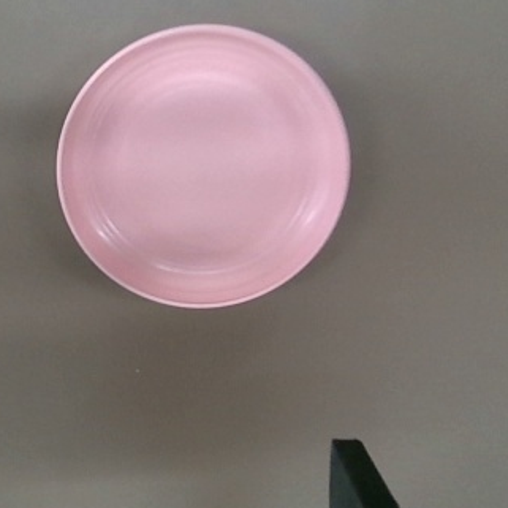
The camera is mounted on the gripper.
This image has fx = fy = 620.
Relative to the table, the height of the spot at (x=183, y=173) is 0.0 in.
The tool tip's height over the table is 11.4 in.
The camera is 16.7 in above the table.
